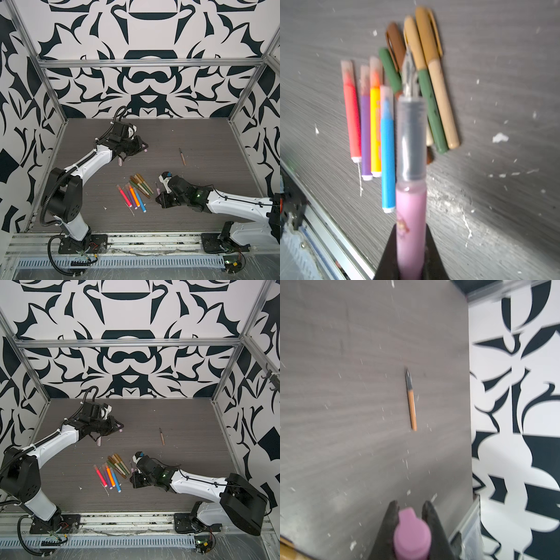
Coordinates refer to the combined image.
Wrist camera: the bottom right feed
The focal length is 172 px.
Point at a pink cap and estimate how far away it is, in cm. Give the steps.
Pixel: (412, 535)
Edge pixels: (392, 540), (431, 540)
Span in the image = 431 - 392 = 39 px
Physical span ≈ 1.4 cm
Depth = focal length × physical span / span in the image = 172 × 1.4 / 39 = 6.2 cm
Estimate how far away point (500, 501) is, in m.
0.672
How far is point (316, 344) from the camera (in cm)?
21.9
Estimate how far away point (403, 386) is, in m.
0.351
